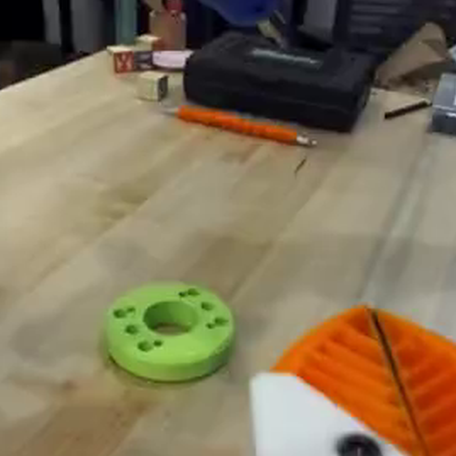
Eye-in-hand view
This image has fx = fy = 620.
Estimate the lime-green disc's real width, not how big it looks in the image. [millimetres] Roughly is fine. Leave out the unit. 85
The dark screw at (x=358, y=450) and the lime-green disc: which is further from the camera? lime-green disc
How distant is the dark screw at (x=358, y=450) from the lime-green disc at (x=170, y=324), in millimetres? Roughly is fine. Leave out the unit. 332
